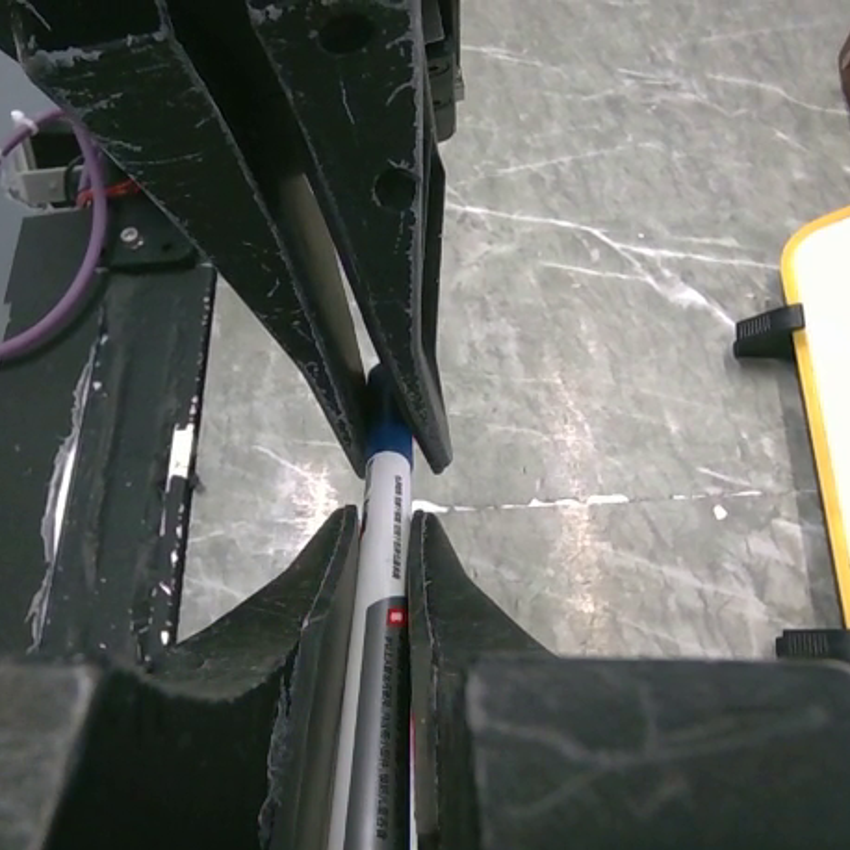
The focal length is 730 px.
How much lateral travel brings the tool tip in line with the yellow strip near (836, 529)?

18.4 cm to the right

Distance between end-effector fingertips and the slim blue-and-white marker pen near (370, 797)?

5.9 cm

How far should I advance the hand so its fingertips are level with the yellow strip near (836, 529)?

8.7 cm

